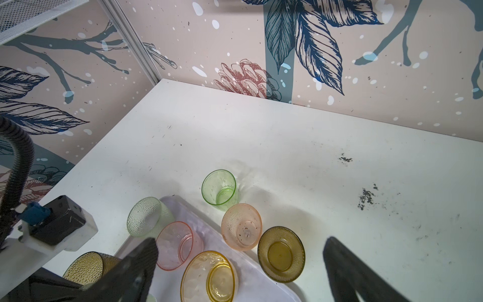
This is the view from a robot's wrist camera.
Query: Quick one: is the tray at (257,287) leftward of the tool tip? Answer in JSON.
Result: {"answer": false}
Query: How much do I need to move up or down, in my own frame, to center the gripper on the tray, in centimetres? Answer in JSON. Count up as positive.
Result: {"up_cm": -27}
